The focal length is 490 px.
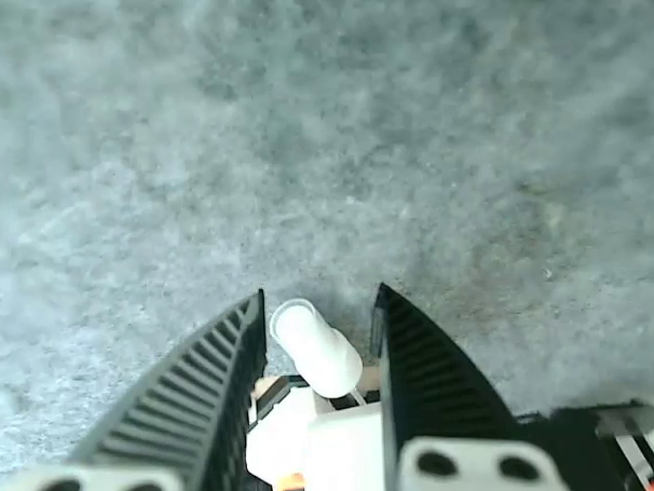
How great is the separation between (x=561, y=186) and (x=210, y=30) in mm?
110

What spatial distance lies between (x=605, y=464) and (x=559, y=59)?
8.47 inches

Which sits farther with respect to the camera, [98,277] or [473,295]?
[473,295]

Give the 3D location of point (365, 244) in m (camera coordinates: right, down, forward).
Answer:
(0.013, 0.000, 0.161)

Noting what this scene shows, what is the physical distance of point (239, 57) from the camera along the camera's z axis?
4.64 inches

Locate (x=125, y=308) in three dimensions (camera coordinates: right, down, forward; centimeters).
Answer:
(-7.1, 2.2, 17.1)

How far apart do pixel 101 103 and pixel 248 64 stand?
1.52 inches

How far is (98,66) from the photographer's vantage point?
11.7 centimetres

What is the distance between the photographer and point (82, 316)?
0.172 m

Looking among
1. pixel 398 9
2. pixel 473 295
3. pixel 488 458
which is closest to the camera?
pixel 488 458

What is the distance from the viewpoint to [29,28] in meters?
0.110

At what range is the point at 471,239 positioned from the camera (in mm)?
164

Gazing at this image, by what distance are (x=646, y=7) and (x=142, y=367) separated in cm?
19.9

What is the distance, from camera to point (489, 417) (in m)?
0.087

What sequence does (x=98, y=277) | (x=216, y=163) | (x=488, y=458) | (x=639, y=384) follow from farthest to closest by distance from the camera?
(x=639, y=384) → (x=98, y=277) → (x=216, y=163) → (x=488, y=458)

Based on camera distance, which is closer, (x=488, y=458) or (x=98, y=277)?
(x=488, y=458)

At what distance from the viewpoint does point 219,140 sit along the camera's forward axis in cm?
13.2

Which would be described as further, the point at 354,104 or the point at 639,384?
the point at 639,384

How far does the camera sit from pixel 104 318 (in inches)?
6.82

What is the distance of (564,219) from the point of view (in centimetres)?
16.0

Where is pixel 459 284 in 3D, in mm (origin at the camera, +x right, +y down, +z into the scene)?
(48, 14, 178)

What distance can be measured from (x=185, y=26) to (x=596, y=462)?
26.7cm

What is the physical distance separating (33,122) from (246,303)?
7.1 centimetres
